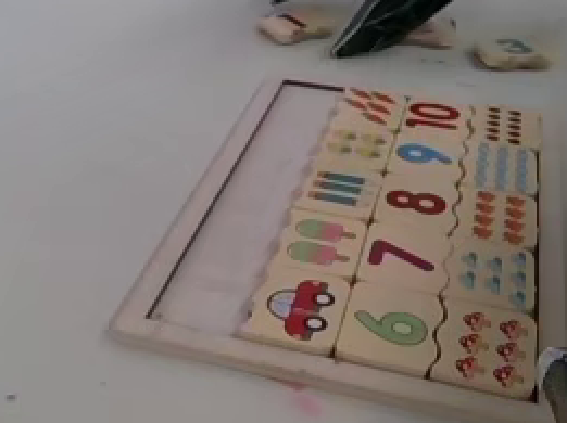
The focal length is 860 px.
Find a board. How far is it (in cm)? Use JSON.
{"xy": [398, 152], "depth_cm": 33.4}
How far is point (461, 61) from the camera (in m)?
0.420
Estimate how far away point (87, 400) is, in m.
0.230
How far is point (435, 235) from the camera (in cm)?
28.9
